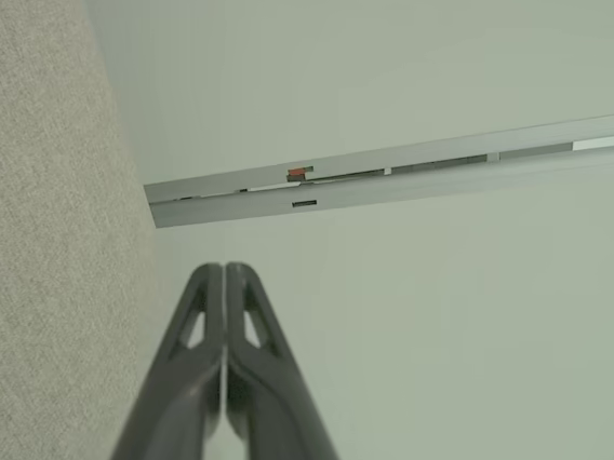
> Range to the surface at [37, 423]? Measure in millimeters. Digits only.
229
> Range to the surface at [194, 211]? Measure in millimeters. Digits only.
763
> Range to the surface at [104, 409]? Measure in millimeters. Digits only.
294
